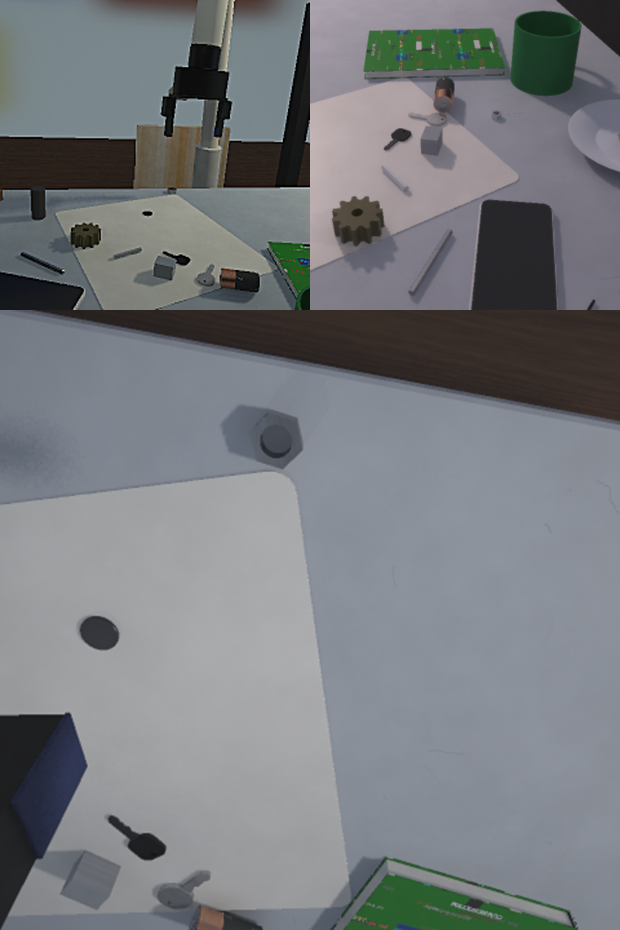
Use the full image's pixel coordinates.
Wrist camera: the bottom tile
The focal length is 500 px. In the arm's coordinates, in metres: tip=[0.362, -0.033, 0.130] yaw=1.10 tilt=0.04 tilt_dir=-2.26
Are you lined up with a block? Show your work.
Block: at (91, 881)
Going straight down, the gripper lands at: (342, 508)
Gap right in the image ≈ -0.162 m
Gap up in the image ≈ -0.246 m
Image right, in the arm's axes = (cos(yaw), sin(yaw)) = (cos(1.10), sin(1.10)) = (0.454, 0.891)
Image up, in the arm's axes = (-sin(yaw), cos(yaw)) = (-0.891, 0.454)
Move = gap right × image right + gap up × image up = -0.162 × (0.454, 0.891) + (-0.246) × (-0.891, 0.454) = (0.146, -0.256) m
New position = tip + move = (0.362, -0.033) + (0.146, -0.256) = (0.508, -0.289) m
Distance to move = √(0.146² + (-0.256)²) = 0.295 m
Lined up (within 0.02 m)? 0.295 ≥ 0.02, so no
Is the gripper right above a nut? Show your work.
Nut: at (270, 455)
Going straight down, the gripper lands at: (342, 508)
Gap right in the image ≈ -0.029 m
Gap up in the image ≈ 0.024 m
Image right, in the arm's axes = (cos(yaw), sin(yaw)) = (cos(1.10), sin(1.10)) = (0.454, 0.891)
Image up, in the arm's axes = (-sin(yaw), cos(yaw)) = (-0.891, 0.454)
Move = gap right × image right + gap up × image up = -0.029 × (0.454, 0.891) + 0.024 × (-0.891, 0.454) = (-0.035, -0.015) m
New position = tip + move = (0.362, -0.033) + (-0.035, -0.015) = (0.327, -0.048) m
Distance to move = √((-0.035)² + (-0.015)²) = 0.038 m
Lined up (within 0.02 m)? 0.038 ≥ 0.02, so no
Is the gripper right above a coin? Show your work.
Coin: at (99, 632)
Going straight down, the gripper lands at: (342, 508)
Gap right in the image ≈ -0.122 m
Gap up in the image ≈ -0.063 m
Image right, in the arm's axes = (cos(yaw), sin(yaw)) = (cos(1.10), sin(1.10)) = (0.454, 0.891)
Image up, in the arm's axes = (-sin(yaw), cos(yaw)) = (-0.891, 0.454)
Move = gap right × image right + gap up × image up = -0.122 × (0.454, 0.891) + (-0.063) × (-0.891, 0.454) = (0.001, -0.137) m
New position = tip + move = (0.362, -0.033) + (0.001, -0.137) = (0.363, -0.170) m
Distance to move = √(0.001² + (-0.137)²) = 0.137 m
Lined up (within 0.02 m)? 0.137 ≥ 0.02, so no
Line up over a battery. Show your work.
Battery: at (220, 925)
Going straight down, the gripper lands at: (342, 508)
Gap right in the image ≈ -0.081 m
Gap up in the image ≈ -0.298 m
Image right, in the arm's axes = (cos(yaw), sin(yaw)) = (cos(1.10), sin(1.10)) = (0.454, 0.891)
Image up, in the arm's axes = (-sin(yaw), cos(yaw)) = (-0.891, 0.454)
Move = gap right × image right + gap up × image up = -0.081 × (0.454, 0.891) + (-0.298) × (-0.891, 0.454) = (0.229, -0.207) m
New position = tip + move = (0.362, -0.033) + (0.229, -0.207) = (0.591, -0.240) m
Distance to move = √(0.229² + (-0.207)²) = 0.309 m
Lined up to begin with (within 0.02 m)? 0.309 ≥ 0.02, so no
